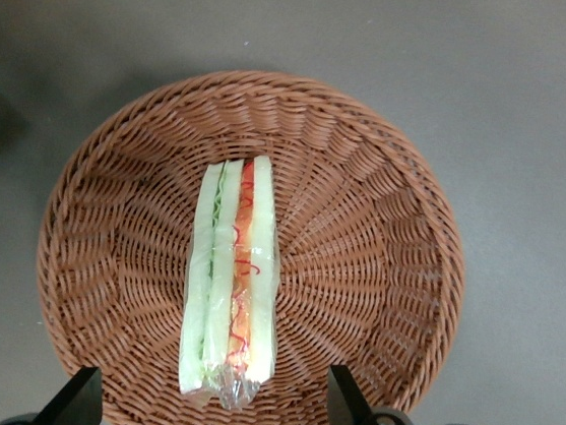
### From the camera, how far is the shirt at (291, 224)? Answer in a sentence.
I don't see the shirt anywhere in the frame.

### How far away does the spot at pixel (537, 242) sit from the point where this was shot? Answer in a sentence.
The camera's distance to the spot at pixel (537, 242) comes out to 31.8 cm.

### How long would a straight line from the spot at pixel (502, 416) to the sandwich at (232, 278) be? Reply in plain English.
Straight-line distance, the spot at pixel (502, 416) to the sandwich at (232, 278): 28.9 cm.

